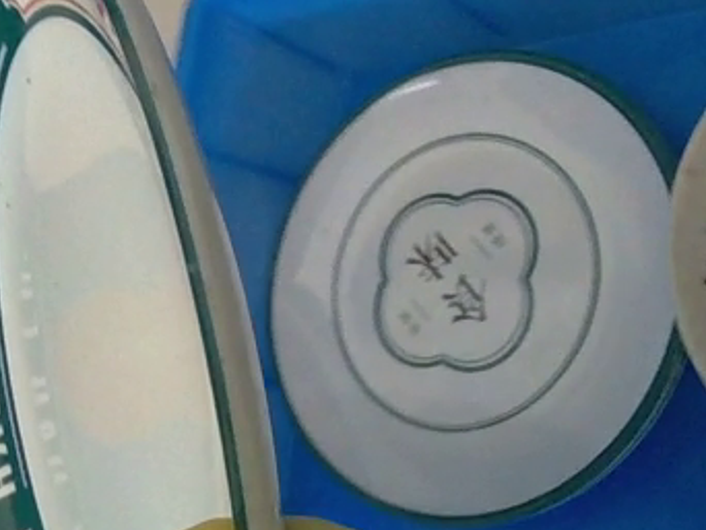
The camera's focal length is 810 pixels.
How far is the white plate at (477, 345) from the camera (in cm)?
30.4
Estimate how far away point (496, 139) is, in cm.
31.3
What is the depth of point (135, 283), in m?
0.150
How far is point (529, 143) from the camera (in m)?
0.302
